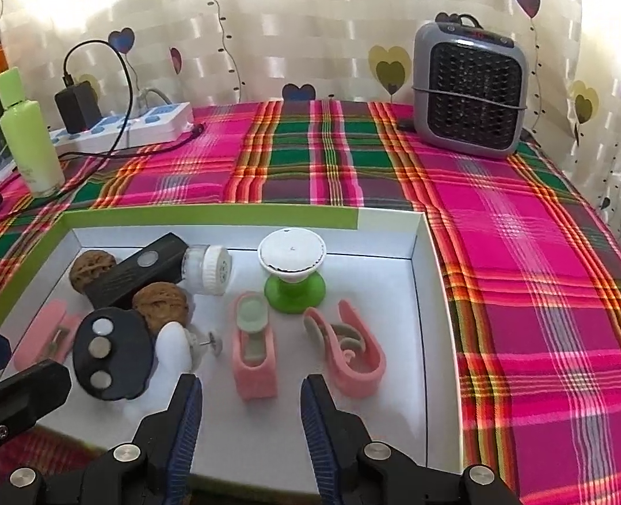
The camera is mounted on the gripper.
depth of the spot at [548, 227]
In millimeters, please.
249mm
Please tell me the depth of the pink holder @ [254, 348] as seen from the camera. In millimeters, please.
146mm
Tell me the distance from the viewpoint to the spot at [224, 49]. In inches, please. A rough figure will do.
17in
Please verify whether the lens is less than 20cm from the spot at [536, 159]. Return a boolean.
false
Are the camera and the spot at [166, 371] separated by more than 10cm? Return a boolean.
true
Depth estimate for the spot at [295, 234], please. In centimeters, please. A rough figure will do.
18cm
